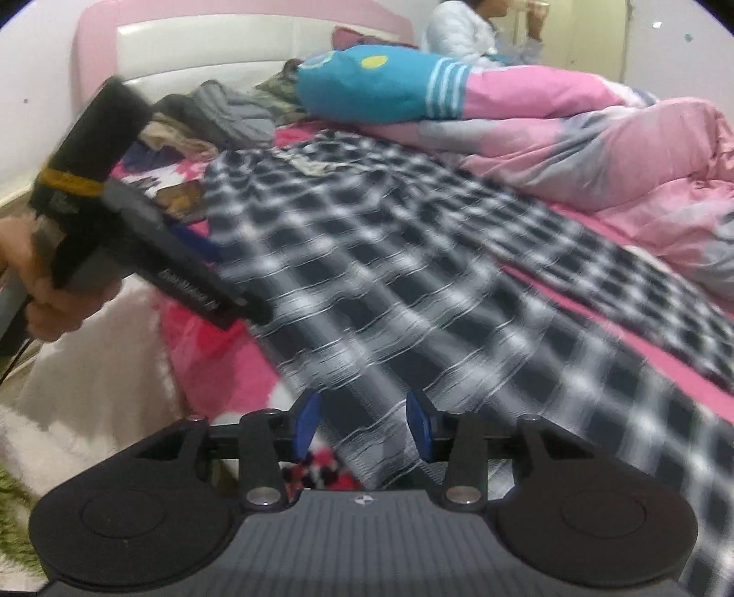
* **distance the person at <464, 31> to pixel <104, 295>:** 121.2 centimeters
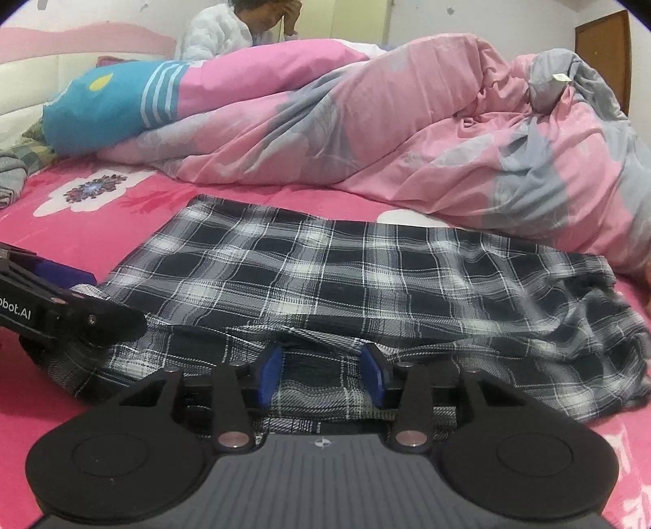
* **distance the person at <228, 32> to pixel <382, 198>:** 83.7 centimeters
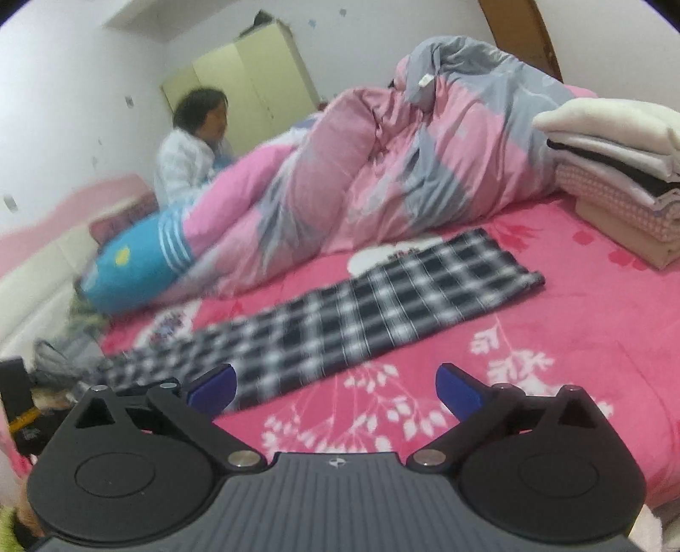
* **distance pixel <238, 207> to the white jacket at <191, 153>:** 57.0 centimeters
